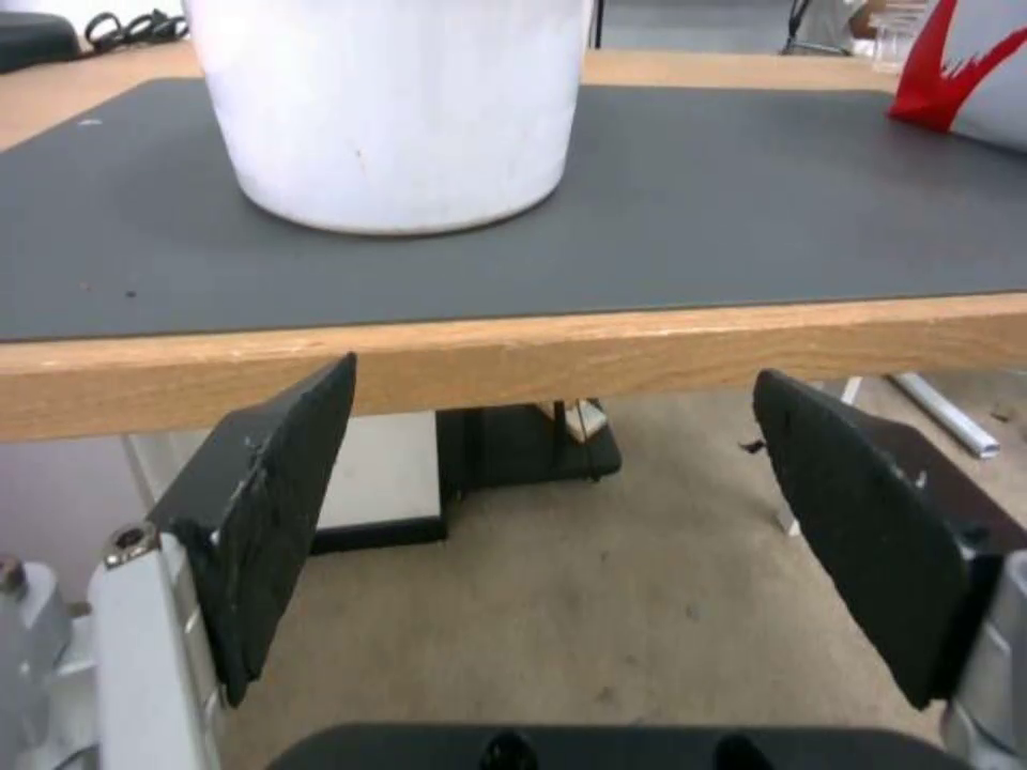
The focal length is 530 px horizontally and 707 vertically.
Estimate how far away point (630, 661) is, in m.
0.950
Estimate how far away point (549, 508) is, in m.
1.207
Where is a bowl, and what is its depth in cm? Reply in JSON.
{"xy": [391, 108], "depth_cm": 21.9}
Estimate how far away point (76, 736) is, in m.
0.075
